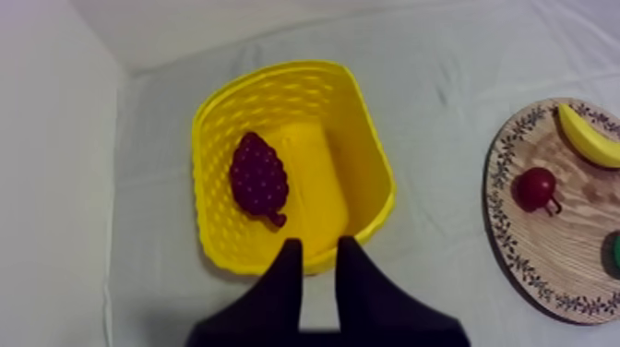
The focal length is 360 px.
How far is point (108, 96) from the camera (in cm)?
55.3
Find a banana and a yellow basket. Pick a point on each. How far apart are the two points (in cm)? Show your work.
Banana: at (595, 146), depth ≈ 37.0 cm
Yellow basket: at (295, 102), depth ≈ 46.2 cm
Gap in the image plane ≈ 41.2 cm
Depth gap = 46.2 − 37.0 = 9.2 cm
Distance = √(gap in the image plane² + depth gap²) = √(41.2² + 9.2²) = 42.2 cm
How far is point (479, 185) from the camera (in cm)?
42.0
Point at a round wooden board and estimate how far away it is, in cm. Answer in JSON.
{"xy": [554, 252], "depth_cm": 36.4}
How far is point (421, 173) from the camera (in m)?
0.441
